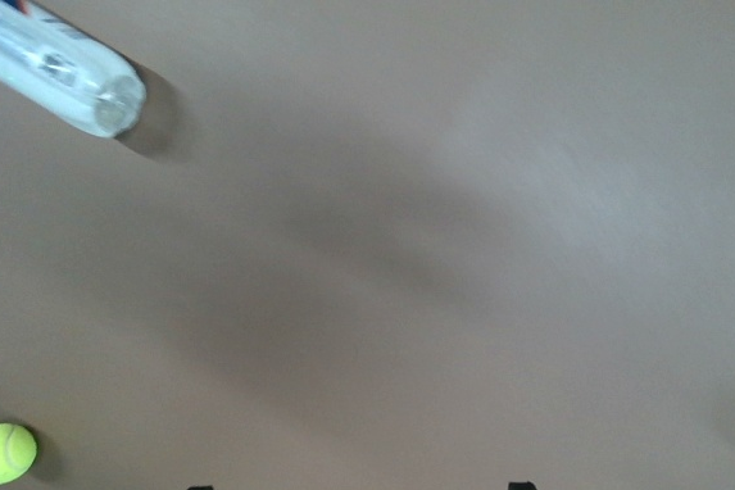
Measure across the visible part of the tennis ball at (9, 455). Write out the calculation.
Actual size ~ 6.6 cm
Endpoints: (9, 423), (9, 481)
Size in pixels = 481 - 423 = 58 px
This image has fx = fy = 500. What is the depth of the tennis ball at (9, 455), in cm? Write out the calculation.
Depth = focal length * actual size / size in pixels = 500 * 6.6 / 58 = 56.9 cm
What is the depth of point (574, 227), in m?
0.425
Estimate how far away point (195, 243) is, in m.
0.500
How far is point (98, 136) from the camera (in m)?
0.493
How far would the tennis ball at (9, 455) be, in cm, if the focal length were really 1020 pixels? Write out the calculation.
Depth = focal length * actual size / size in pixels = 1020 * 6.6 / 58 = 116.1 cm
